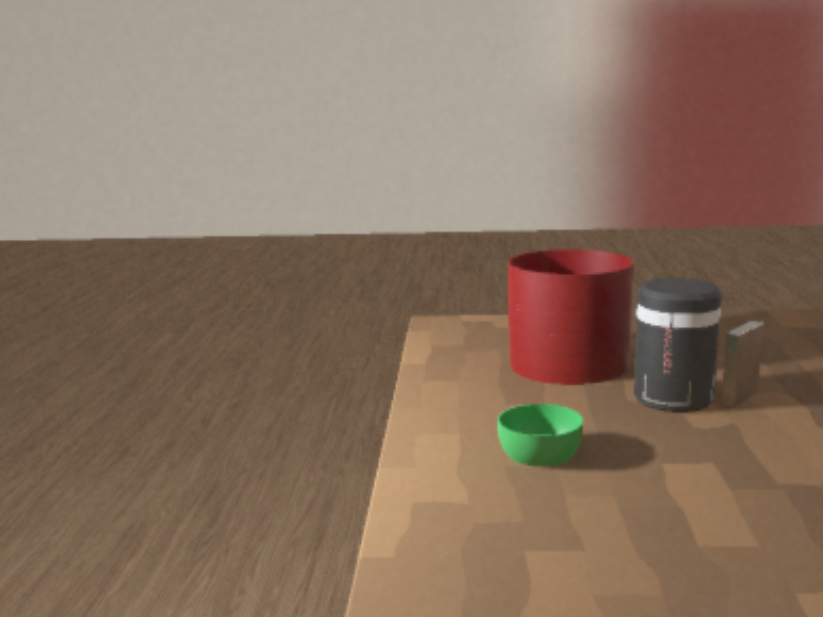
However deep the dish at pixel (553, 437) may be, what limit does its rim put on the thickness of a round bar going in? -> Roughly 6.6 centimeters
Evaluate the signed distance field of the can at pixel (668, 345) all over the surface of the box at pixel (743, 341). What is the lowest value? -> Roughly 0.7 centimeters
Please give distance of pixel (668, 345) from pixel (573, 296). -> Roughly 11.2 centimeters
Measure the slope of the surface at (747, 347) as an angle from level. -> Roughly 90 degrees
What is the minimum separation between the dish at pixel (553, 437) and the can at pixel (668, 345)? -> Roughly 10.6 centimeters
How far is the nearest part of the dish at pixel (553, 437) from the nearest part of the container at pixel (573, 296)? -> Roughly 13.0 centimeters
